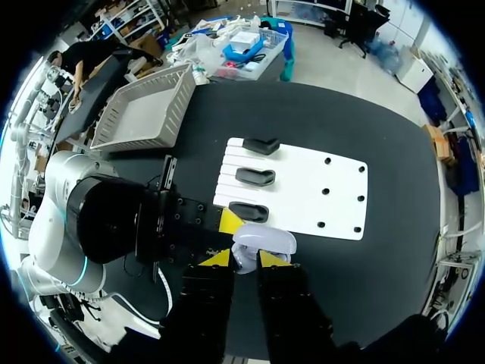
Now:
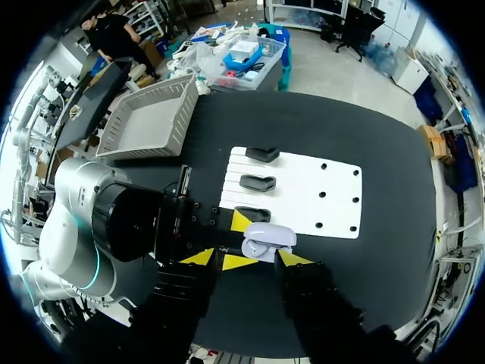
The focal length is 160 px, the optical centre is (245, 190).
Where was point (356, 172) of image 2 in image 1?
[362, 168]
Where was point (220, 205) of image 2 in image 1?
[215, 200]
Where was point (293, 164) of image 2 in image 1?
[294, 157]
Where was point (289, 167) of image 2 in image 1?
[290, 161]
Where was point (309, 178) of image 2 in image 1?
[311, 173]
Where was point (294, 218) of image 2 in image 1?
[294, 215]
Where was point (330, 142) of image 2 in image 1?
[334, 136]
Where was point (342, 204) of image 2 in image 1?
[347, 202]
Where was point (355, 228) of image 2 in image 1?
[360, 229]
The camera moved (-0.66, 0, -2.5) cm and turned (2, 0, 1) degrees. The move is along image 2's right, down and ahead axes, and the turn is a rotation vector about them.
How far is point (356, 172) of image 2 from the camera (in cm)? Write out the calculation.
In image 1: (362, 168)
Lens distortion: too large to triangulate
Estimated depth ≈ 28.6 cm
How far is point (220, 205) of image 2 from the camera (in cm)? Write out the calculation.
In image 1: (215, 200)
Lens distortion: small
Without the rotation = (215, 200) rotated by (-2, 0, -1) degrees = (215, 206)
Shift in x = 215 - 220 = -5 px, too small to triangulate
Estimated depth ≈ 32.3 cm
